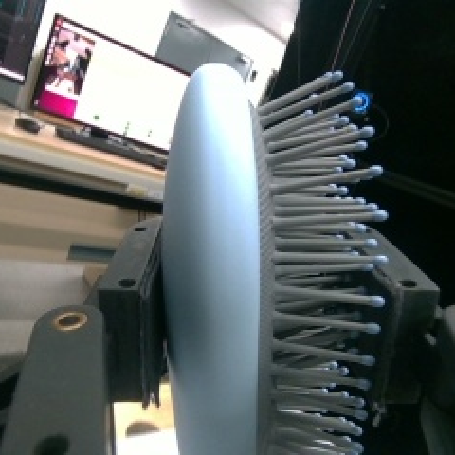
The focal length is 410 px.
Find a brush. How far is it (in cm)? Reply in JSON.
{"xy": [260, 309], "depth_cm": 7.5}
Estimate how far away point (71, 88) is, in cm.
158.8
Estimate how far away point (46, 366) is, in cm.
6.0
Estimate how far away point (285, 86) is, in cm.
147.9
